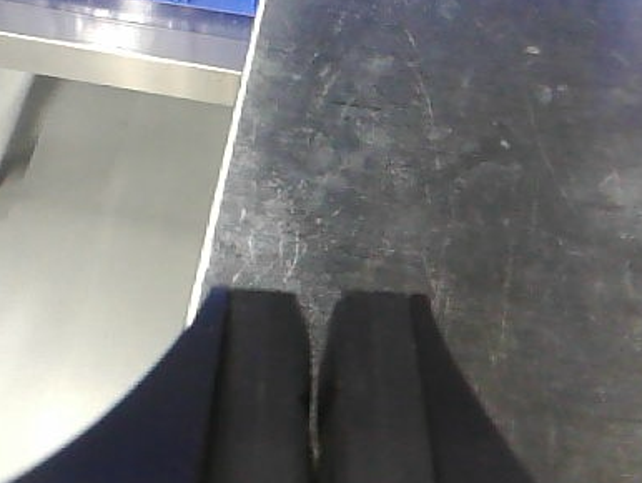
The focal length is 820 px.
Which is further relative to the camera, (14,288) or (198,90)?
(14,288)

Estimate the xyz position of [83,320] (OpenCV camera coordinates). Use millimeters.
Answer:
(-314, 104, 1103)

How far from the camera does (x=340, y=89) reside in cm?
27.0

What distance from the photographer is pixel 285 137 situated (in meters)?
0.26

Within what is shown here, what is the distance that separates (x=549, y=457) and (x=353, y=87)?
12.6cm

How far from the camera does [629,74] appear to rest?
0.28 metres

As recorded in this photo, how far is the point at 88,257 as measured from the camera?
1142 mm

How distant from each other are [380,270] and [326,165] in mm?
38

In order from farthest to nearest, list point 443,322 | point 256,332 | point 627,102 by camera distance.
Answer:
1. point 627,102
2. point 443,322
3. point 256,332

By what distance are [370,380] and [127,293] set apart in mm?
1063

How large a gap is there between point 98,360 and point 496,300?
913 mm

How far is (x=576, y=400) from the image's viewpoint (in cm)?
23.3

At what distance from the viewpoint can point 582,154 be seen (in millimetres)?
266

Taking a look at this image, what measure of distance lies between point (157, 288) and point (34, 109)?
0.35m

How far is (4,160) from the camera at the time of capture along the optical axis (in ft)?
3.92

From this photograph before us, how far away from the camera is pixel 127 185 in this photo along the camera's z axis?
119.5 centimetres

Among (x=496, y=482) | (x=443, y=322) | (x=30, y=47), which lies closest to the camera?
(x=496, y=482)

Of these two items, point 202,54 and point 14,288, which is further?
point 14,288

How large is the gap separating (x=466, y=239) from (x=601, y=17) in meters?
0.10

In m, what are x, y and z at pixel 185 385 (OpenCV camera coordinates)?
(-0.015, 0.016, 0.094)

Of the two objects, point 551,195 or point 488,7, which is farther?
point 488,7

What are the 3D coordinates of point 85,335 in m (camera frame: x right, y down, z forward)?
(-0.308, 0.122, 1.093)

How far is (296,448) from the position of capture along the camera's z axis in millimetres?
90
